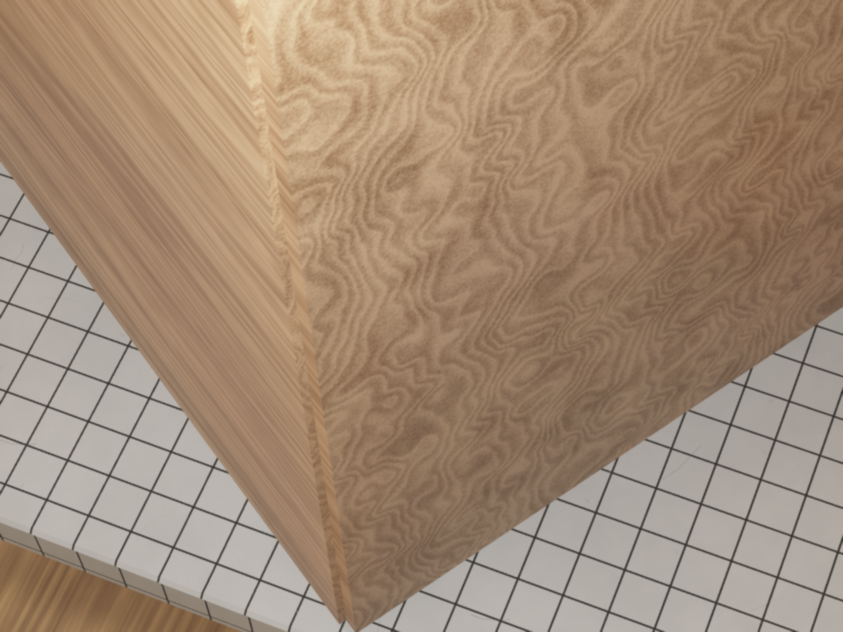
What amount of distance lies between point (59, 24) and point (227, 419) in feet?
0.670

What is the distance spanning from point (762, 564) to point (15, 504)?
1.073ft

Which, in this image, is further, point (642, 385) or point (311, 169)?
point (642, 385)

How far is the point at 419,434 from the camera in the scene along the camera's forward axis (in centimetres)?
79.4

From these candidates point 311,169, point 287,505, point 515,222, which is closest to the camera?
point 311,169

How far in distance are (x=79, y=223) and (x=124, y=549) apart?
14.3 cm

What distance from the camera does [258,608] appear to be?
921 mm

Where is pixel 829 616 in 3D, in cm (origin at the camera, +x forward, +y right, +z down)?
(91.3, 17.3, 12.8)

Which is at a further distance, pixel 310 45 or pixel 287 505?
pixel 287 505

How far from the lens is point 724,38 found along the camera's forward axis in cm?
70.1

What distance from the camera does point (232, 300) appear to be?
740 millimetres

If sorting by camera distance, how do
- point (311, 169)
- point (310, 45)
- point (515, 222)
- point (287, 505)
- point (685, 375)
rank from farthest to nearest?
point (685, 375) → point (287, 505) → point (515, 222) → point (311, 169) → point (310, 45)

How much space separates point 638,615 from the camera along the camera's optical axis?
0.915 metres

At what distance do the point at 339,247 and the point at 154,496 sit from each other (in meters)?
0.329

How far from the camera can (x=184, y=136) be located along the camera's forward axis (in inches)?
26.22

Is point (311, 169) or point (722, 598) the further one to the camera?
point (722, 598)

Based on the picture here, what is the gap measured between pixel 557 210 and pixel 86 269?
0.331m

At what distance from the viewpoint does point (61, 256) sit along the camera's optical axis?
1.008 metres

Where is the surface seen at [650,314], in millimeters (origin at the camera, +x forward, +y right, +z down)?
(845, 90, -1)

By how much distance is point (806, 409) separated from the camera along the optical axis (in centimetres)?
96.0

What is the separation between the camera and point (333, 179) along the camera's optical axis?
2.019 ft

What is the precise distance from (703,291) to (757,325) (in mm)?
78

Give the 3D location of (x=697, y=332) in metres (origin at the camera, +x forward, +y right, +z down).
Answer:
(0.893, 0.115, 0.007)
